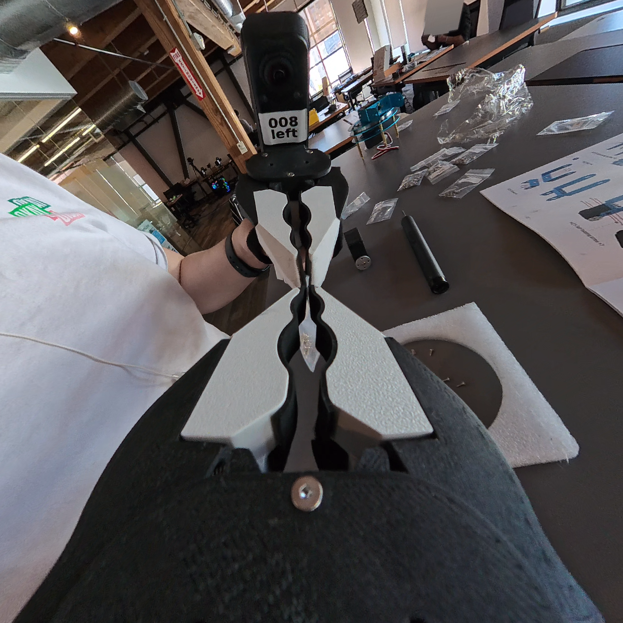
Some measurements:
Of point column 606, row 426 and point column 586, row 53, the one with the larger depth is point column 586, row 53.
Point column 201, row 400 lies at roughly 7 centimetres from the camera.
The camera sees point column 418, row 346 at a depth of 23 centimetres.
The distance from the camera to point column 532, row 327 comes out to 20 centimetres.
Measured point to point, point column 201, row 400 and point column 606, row 426 are 21 centimetres apart.
The estimated depth of point column 610, row 486 from the camera is 13 centimetres.
The estimated depth of point column 238, row 142 from the camera is 332 centimetres.
